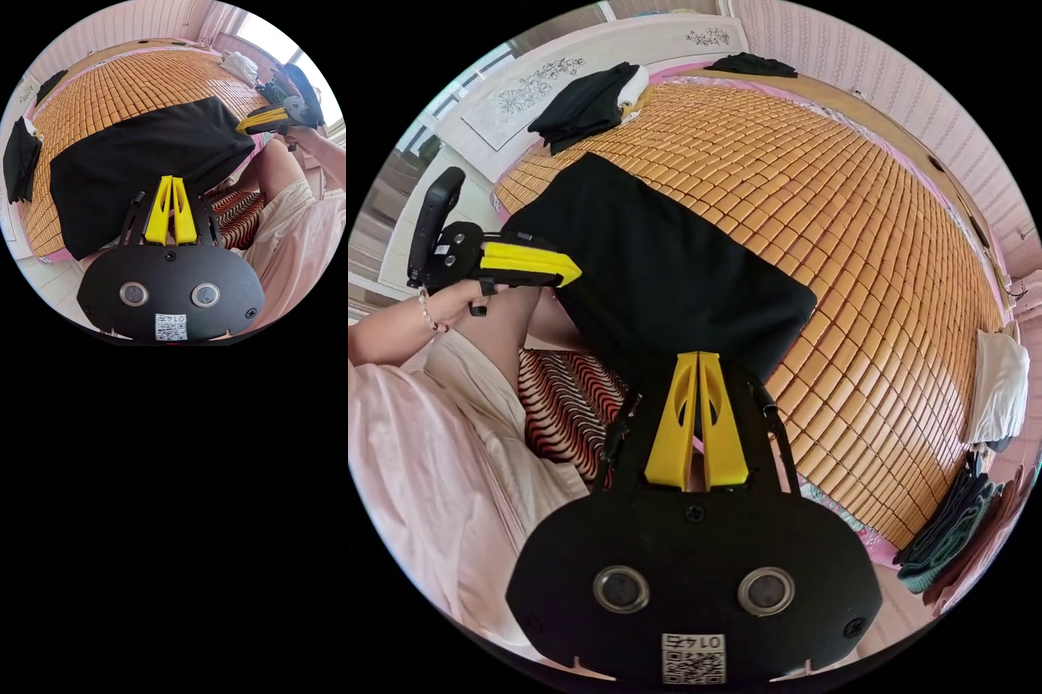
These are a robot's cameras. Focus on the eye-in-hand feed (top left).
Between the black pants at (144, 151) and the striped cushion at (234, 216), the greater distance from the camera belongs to the striped cushion.
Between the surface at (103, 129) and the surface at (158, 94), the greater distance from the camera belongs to the surface at (158, 94).
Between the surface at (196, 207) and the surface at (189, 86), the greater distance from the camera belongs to the surface at (189, 86).
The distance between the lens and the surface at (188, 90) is 25.5 cm.
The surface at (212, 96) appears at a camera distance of 26.2 cm.
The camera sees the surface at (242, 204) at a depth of 26.5 cm.
